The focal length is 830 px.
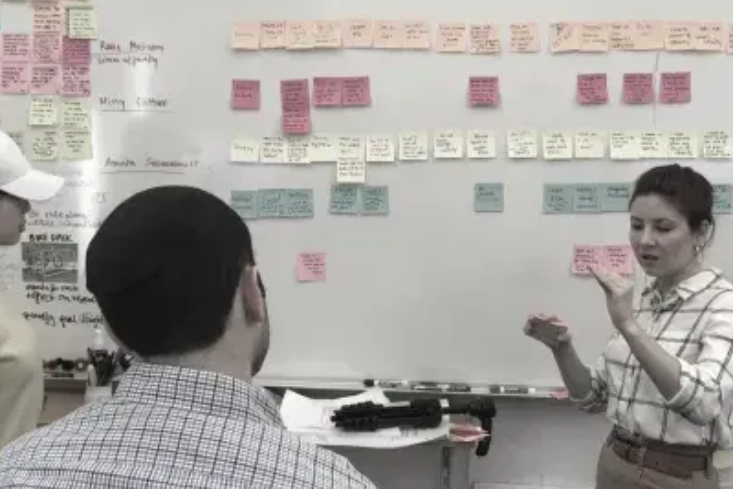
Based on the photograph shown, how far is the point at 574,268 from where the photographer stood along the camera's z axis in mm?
2599

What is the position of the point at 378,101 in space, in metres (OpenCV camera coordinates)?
(0.04, -0.45, 2.63)

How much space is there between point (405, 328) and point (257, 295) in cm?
172

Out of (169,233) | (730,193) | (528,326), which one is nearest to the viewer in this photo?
(169,233)

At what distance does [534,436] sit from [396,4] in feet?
4.80

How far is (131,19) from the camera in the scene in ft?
8.90

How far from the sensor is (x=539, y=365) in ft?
8.60

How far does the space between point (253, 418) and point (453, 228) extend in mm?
1799

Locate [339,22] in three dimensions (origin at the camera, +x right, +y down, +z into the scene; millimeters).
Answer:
(-81, -697, 2639)

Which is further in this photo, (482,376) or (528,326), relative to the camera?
(482,376)

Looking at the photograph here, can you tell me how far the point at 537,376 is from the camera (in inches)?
104

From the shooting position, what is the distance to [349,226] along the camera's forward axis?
2667 millimetres

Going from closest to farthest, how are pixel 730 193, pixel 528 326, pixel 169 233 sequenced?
pixel 169 233 → pixel 528 326 → pixel 730 193

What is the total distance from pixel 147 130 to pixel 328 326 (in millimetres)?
858

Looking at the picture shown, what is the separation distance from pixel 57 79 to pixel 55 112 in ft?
0.34

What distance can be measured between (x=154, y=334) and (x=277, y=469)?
21cm

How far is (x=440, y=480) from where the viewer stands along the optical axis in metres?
2.77

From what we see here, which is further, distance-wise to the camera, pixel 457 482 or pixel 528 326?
pixel 457 482

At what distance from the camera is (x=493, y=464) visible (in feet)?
8.89

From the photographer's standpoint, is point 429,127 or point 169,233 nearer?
point 169,233

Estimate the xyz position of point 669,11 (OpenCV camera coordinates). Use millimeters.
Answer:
(937, -719, 2524)

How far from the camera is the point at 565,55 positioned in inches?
101

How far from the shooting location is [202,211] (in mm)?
930
